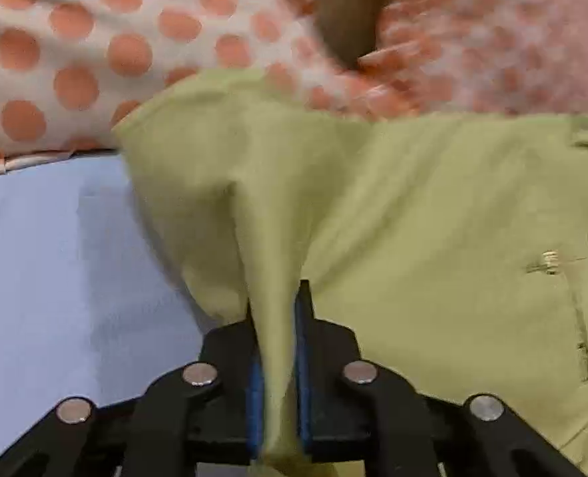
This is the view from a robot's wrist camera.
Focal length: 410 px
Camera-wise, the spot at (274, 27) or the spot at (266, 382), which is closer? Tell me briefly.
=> It looks like the spot at (266, 382) is nearer.
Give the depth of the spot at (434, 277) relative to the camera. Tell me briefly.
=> It's roughly 6.3 inches from the lens.
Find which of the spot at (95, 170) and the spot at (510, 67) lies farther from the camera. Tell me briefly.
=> I think the spot at (510, 67).
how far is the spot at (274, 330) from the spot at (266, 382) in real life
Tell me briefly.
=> Around 0.5 inches.
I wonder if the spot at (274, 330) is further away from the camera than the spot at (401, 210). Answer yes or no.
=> No
